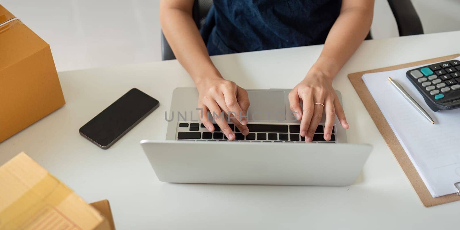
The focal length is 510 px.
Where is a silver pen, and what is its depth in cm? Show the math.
Position in the image: (410, 100)
Opposite edges: (388, 77), (433, 123)
Apparent size = √((433 - 388)² + (123 - 77)²) = 64 px
True size ≈ 11.5 cm
Distance from the camera = focal length × true size / apparent size = 510 × 11.5 / 64 = 91.6 cm
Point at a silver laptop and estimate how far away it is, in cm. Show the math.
Position in the image: (253, 148)
Opposite edges: (142, 141), (367, 156)
Apparent size = √((367 - 142)² + (156 - 141)²) = 225 px
True size ≈ 34.1 cm
Distance from the camera = focal length × true size / apparent size = 510 × 34.1 / 225 = 77.3 cm
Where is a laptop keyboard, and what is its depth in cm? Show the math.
Position in the image: (253, 135)
Opposite edges: (177, 131), (334, 134)
Apparent size = √((334 - 177)² + (134 - 131)²) = 157 px
True size ≈ 25.7 cm
Distance from the camera = focal length × true size / apparent size = 510 × 25.7 / 157 = 83.5 cm
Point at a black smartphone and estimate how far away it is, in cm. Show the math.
Position in the image: (119, 118)
Opposite edges: (88, 139), (150, 96)
Apparent size = √((150 - 88)² + (139 - 96)²) = 75 px
True size ≈ 13.1 cm
Distance from the camera = focal length × true size / apparent size = 510 × 13.1 / 75 = 89.1 cm
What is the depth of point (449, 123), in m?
0.86
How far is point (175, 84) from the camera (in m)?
0.94
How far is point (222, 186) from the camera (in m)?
0.80
